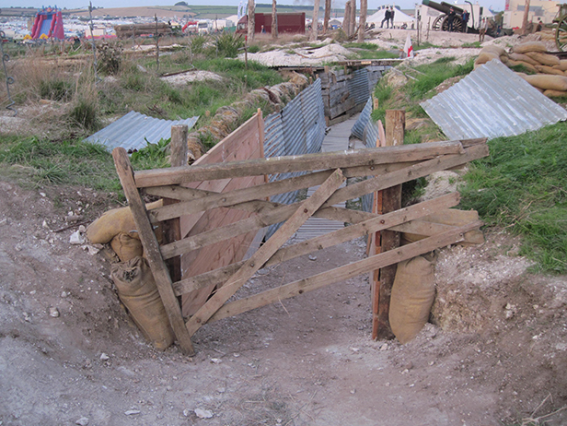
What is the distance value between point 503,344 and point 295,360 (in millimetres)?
1622

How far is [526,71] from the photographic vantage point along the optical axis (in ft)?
25.4

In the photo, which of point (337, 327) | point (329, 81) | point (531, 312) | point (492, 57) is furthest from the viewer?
point (329, 81)

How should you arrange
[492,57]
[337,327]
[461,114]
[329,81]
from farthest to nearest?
[329,81] > [492,57] > [461,114] > [337,327]

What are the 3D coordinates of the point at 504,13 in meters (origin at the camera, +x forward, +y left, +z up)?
(41.69, -21.08, 18.97)

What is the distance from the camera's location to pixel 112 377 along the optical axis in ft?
9.53

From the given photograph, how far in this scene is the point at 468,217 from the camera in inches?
139

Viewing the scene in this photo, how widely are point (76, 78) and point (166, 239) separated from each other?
5.13 meters

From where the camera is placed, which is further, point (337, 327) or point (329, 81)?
point (329, 81)

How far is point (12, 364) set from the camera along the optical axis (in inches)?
99.2

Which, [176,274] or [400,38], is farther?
[400,38]

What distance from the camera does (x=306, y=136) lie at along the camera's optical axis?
11.2 meters

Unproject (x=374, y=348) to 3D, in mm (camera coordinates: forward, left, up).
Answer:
(3840, -795, -1183)

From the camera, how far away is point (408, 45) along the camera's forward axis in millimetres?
20297

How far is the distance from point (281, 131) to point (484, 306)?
5.93m

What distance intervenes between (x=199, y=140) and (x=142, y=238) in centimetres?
225

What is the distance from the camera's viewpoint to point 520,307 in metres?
2.99

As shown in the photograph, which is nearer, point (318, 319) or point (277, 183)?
point (277, 183)

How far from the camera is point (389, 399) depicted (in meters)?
2.97

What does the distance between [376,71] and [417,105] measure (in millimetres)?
12980

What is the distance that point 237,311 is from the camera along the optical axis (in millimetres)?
3732

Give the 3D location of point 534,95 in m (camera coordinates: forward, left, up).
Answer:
(6.19, -3.54, 1.66)

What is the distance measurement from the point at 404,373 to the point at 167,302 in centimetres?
191
